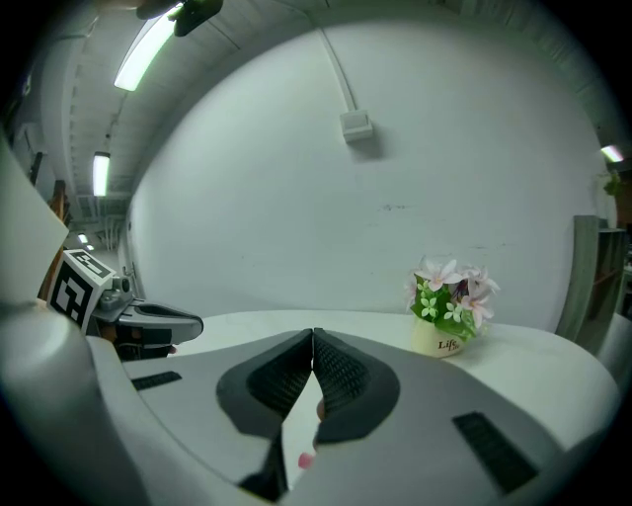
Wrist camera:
Can you tell how far the point at 222,201 is from the camera? I need it in inches. Number only.
=> 23.3
From where the camera sits, does the point at 357,335 lie nearer than the point at 298,134?
=> Yes.
Camera-to-point at 302,195 range? I need it in inches. Number only.
=> 18.3
Estimate how far from the lens the point at 240,318 is. I need it in inches. Number only.
=> 19.4
is the camera less than 10 inches away from the point at 316,313
=> No.
Distance of the point at 298,134 relative to the point at 312,250? I need it in inches. Number only.
=> 16.0
Quick check: how far is the point at 357,335 from the point at 222,201? I need it in inches. Number only.
=> 29.0
